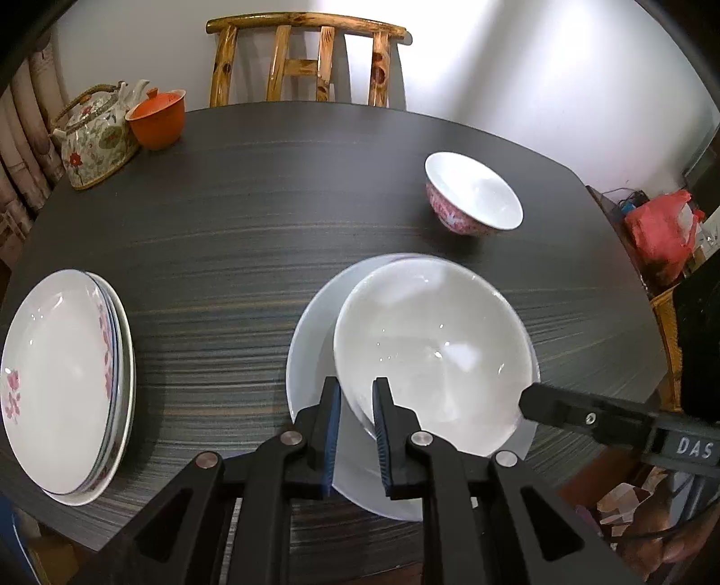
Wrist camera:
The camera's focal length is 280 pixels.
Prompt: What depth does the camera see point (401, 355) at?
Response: Its depth is about 15.3 cm.

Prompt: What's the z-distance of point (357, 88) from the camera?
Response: 49.8 cm, roughly.

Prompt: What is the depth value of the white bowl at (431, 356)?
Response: 16.2 cm, roughly.

